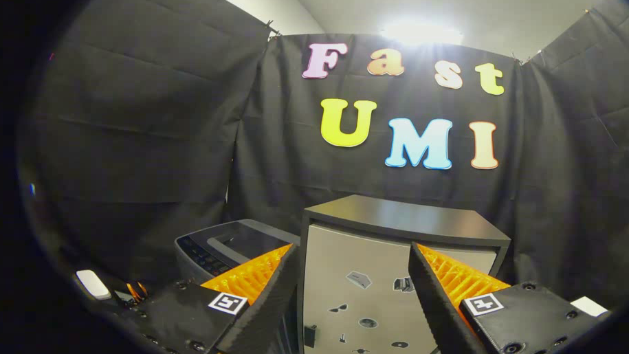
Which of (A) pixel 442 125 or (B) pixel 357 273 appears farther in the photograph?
(A) pixel 442 125

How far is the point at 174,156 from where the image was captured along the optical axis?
98.3 cm

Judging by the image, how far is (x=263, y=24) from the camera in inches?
53.34

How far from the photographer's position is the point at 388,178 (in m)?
1.115

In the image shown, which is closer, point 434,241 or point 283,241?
point 434,241

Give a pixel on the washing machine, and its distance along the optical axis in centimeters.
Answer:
(224, 248), 64.0 centimeters

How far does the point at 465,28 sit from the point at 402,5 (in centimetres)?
77.7

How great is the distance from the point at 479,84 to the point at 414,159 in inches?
27.55

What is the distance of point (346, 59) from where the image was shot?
123.2cm

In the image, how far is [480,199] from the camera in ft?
3.005

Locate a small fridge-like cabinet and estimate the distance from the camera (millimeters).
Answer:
(382,289), 384 millimeters

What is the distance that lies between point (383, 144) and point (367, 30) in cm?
222.4

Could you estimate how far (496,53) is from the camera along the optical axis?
928mm

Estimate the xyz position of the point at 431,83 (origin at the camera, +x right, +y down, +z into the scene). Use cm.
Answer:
(64.6, -61.4, 105.3)

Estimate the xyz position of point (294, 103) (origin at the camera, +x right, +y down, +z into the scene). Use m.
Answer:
(-0.133, -0.496, 1.279)

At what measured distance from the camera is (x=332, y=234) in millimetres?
422

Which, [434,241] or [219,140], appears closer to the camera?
[434,241]

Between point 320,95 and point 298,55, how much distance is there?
0.420 metres

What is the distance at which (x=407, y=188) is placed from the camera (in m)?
1.067
